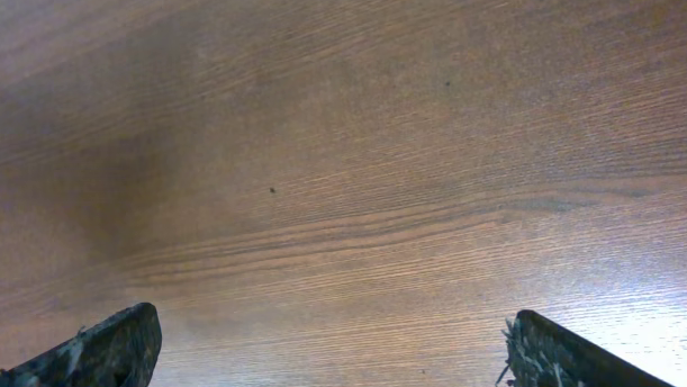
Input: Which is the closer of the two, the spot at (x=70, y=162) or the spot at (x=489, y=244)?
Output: The spot at (x=489, y=244).
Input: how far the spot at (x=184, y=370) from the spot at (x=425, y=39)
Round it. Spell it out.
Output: Thirty-nine centimetres.
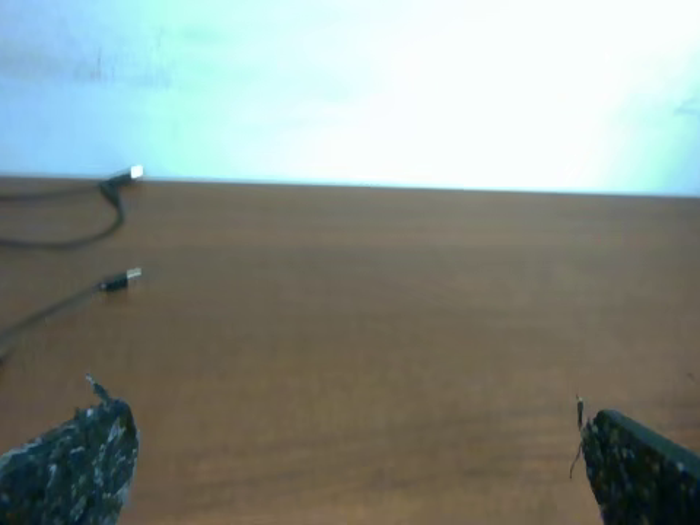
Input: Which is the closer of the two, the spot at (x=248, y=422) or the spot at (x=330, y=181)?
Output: The spot at (x=248, y=422).
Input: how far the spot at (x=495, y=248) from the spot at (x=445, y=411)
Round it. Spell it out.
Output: Twenty-five centimetres.
